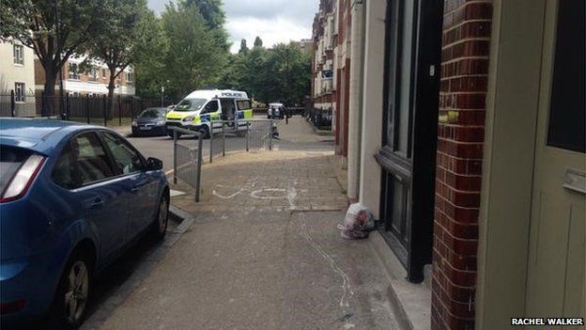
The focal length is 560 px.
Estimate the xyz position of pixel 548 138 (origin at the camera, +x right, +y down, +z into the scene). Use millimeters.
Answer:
(1276, -131, 2814)

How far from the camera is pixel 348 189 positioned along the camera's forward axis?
8898 mm

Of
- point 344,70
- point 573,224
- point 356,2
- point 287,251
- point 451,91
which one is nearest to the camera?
point 573,224

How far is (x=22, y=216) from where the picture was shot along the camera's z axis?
3535 mm

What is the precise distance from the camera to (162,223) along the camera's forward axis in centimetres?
693

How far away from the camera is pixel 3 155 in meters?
3.86

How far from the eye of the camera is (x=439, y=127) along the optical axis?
3.40m

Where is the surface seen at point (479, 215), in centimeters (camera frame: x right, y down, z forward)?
(100, 27, 304)

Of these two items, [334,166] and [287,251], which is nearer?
[287,251]

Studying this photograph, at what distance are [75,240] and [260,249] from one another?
259 cm

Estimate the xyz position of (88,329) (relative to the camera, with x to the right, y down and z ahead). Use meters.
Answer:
(-1.52, 1.22, 4.20)

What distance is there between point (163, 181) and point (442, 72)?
14.2 ft

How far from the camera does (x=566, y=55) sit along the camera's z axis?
104 inches

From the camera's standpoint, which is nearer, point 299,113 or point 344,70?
point 344,70

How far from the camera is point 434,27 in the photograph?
14.4 feet

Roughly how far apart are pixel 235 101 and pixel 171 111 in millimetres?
3413

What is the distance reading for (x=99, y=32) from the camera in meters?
31.6

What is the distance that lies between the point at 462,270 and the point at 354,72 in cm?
660

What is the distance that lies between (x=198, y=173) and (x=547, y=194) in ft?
23.5

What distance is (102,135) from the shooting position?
5.35 meters

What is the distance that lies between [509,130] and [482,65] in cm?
37

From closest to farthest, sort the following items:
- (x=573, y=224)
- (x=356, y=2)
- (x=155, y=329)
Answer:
(x=573, y=224), (x=155, y=329), (x=356, y=2)

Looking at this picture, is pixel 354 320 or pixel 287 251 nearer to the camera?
pixel 354 320
